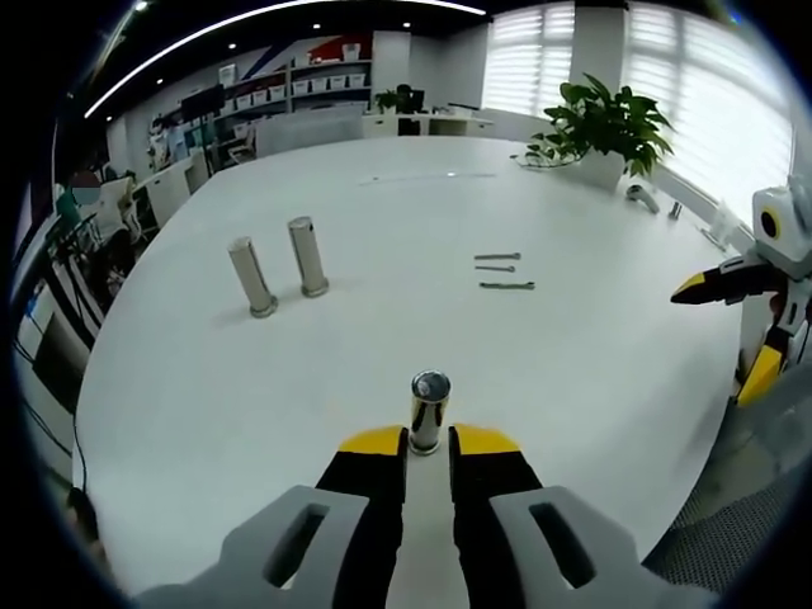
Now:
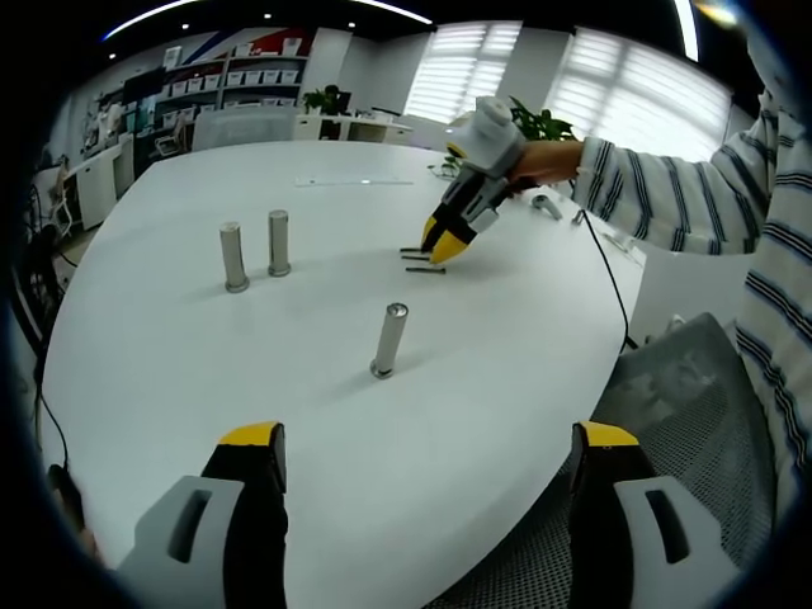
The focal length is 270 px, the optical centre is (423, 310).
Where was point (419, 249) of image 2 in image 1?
[497, 256]
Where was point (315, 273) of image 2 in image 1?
[359, 291]
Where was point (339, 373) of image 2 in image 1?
hidden
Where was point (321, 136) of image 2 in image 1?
[400, 134]
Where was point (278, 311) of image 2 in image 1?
[304, 344]
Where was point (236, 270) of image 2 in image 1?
[258, 293]
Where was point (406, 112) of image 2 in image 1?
[484, 106]
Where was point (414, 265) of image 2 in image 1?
[489, 279]
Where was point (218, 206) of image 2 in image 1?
[269, 212]
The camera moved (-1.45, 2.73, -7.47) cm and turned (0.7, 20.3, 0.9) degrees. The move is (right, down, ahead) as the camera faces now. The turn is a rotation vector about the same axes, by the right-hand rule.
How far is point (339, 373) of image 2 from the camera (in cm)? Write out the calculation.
Same point in image 1: hidden, so can't triangulate
Estimated depth ≈ 18.9 cm
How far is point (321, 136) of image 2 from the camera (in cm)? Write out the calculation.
Same point in image 1: (400, 134)
Lens distortion: too large to triangulate
Estimated depth ≈ 312.9 cm
